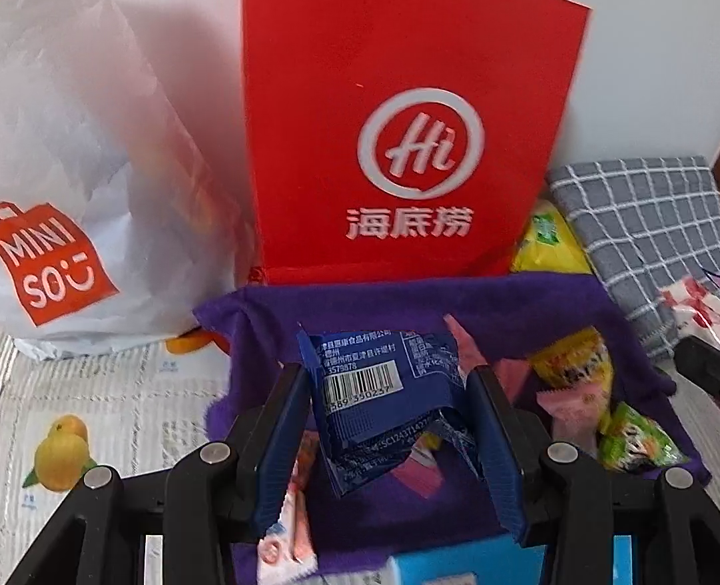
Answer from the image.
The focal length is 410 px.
**Tell me the distance from the viewpoint to pixel <100, 70>.
A) 16.3 cm B) 34.9 cm**
A

**Distance of pixel <391, 194> from the lens?
A) 46.0 cm B) 16.9 cm C) 75.9 cm D) 27.9 cm**
D

**Depth to pixel <226, 197>, please.
A) 32.2 cm B) 18.7 cm**
A

**Is pixel <623, 42> less than 70 cm away from where the picture was taken?
A) Yes B) No**
A

**Compute the depth of pixel <242, 577> in camera coordinates.
A) 12.0 cm B) 17.2 cm**
B

**How far is pixel <539, 114> from me, looking through this camera?
A) 44.3 cm B) 13.9 cm C) 24.8 cm**
C

